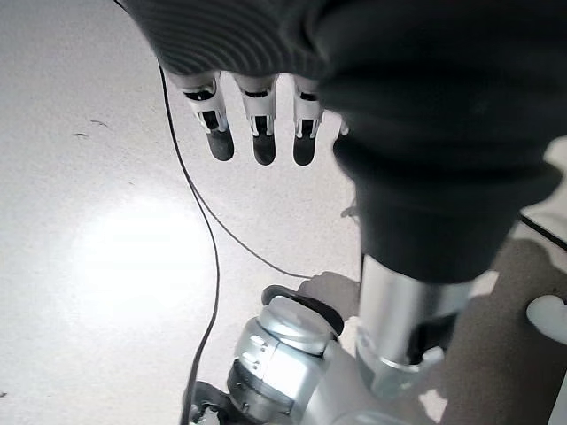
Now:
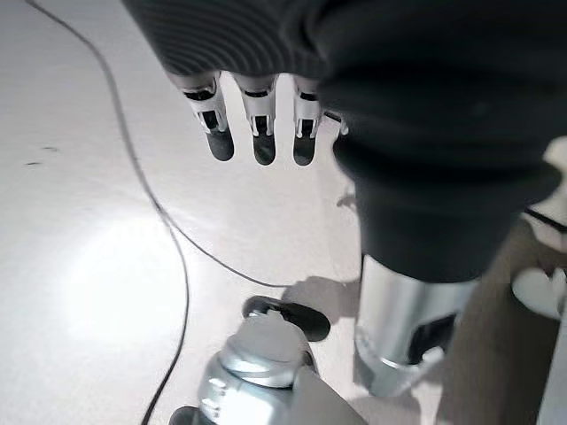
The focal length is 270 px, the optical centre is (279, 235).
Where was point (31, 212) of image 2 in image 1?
[74, 179]
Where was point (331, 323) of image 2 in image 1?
[344, 321]
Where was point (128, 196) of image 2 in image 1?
[165, 175]
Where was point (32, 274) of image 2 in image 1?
[68, 238]
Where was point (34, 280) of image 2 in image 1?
[70, 243]
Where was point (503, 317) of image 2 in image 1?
[515, 338]
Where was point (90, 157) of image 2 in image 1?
[135, 135]
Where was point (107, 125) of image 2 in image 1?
[154, 106]
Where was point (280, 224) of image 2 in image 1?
[305, 219]
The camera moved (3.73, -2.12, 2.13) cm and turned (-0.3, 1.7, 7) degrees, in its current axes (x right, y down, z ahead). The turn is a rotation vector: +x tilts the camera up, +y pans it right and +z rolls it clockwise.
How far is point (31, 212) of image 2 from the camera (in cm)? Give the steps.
In image 1: (74, 179)
Lens distortion: small
With the camera's turn undone = (74, 179) rotated by (0.3, -1.7, -7) degrees = (55, 203)
Shift in x = 55 − 31 = 24 px
Pixels from centre = 55 − 279 = -224 px
Depth = (focal length × move right − pixels from centre × move ahead) / shift = (270 × 3.73 − (-224) × 2.13) / 24 = (1007.1 − (-477.12)) / 24 = 1484.22 / 24 = 61.8 cm
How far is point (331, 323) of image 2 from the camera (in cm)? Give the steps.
In image 1: (344, 321)
Lens distortion: small
With the camera's turn undone = (344, 321) rotated by (0.3, -1.7, -7) degrees = (345, 311)
Shift in x = 345 − 331 = 14 px
Pixels from centre = 345 − 279 = 66 px
Depth = (focal length × move right − pixels from centre × move ahead) / shift = (270 × 3.73 − 66 × 2.13) / 14 = (1007.1 − 140.58) / 14 = 866.52 / 14 = 61.9 cm
